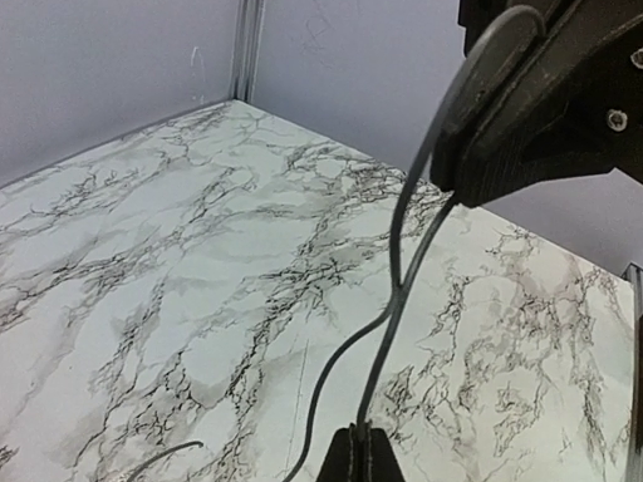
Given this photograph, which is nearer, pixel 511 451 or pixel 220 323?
pixel 511 451

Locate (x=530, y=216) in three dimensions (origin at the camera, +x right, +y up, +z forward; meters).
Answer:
(0.307, 0.035, 0.571)

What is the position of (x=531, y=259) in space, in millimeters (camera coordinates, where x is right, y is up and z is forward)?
(254, -24, 470)

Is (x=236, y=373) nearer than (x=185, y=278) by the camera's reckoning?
Yes

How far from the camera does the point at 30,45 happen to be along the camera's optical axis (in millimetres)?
395

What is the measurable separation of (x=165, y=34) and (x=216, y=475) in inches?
22.99

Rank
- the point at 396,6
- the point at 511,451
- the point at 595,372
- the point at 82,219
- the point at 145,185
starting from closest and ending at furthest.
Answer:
1. the point at 511,451
2. the point at 595,372
3. the point at 82,219
4. the point at 145,185
5. the point at 396,6

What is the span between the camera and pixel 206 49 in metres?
0.64

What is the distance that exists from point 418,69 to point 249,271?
0.39m

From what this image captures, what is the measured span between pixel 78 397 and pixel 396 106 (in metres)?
0.55

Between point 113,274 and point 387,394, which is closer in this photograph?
point 387,394

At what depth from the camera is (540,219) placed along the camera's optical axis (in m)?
0.56

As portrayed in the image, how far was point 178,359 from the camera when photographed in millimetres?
303

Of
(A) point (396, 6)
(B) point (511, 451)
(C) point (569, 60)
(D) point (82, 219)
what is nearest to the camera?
(C) point (569, 60)

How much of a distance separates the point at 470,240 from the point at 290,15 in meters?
0.47

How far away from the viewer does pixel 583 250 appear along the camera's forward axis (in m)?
0.54

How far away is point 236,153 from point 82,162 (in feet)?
0.69

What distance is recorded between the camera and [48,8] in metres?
0.39

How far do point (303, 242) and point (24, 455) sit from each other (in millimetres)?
320

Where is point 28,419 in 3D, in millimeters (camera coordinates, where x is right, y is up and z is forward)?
(-210, -127, 235)

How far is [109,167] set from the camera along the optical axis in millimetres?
490

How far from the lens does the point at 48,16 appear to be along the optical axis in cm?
39.5

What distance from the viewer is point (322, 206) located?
489mm
